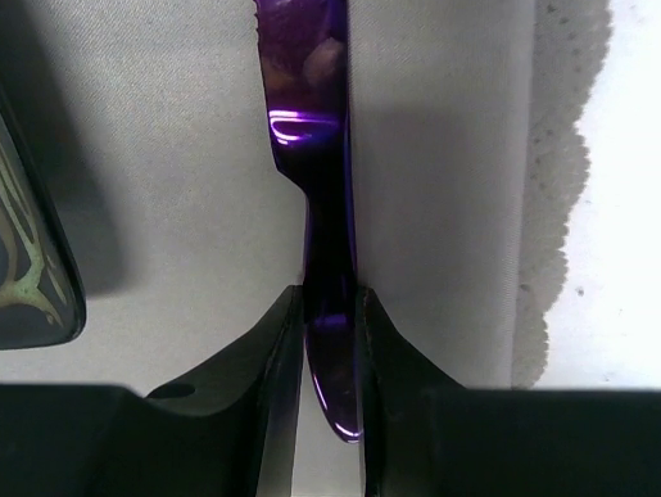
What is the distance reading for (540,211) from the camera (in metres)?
0.140

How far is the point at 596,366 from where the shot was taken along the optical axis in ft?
0.567

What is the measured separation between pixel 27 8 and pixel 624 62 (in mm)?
140

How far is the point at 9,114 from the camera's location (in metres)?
0.110

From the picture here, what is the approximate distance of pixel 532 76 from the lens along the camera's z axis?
119 millimetres

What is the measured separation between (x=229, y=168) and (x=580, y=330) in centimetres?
12.4

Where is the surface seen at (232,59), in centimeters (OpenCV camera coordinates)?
(-2.3, -4.4, 11.8)

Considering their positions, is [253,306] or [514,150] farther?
[253,306]

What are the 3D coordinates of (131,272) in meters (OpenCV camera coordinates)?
(-0.061, 0.008, 0.157)

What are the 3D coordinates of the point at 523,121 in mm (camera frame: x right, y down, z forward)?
(49, -32, 125)

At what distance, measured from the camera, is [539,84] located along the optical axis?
12.0 cm

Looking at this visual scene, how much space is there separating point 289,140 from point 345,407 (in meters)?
0.085

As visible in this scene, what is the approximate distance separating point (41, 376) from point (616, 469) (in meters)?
0.201

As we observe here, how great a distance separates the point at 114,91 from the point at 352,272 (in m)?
0.077

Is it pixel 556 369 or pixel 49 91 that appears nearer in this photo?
pixel 49 91

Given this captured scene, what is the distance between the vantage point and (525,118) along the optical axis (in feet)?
0.411

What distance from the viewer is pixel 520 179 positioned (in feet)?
0.442

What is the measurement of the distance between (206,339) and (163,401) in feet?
0.333

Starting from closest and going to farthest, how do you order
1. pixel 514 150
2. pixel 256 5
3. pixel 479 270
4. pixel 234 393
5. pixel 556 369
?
pixel 234 393 → pixel 256 5 → pixel 514 150 → pixel 479 270 → pixel 556 369

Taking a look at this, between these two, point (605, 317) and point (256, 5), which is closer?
point (256, 5)

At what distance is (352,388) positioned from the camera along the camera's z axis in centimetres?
15.5

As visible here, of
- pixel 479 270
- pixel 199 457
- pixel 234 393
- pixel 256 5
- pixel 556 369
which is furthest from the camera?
pixel 556 369

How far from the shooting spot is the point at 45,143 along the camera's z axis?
135mm
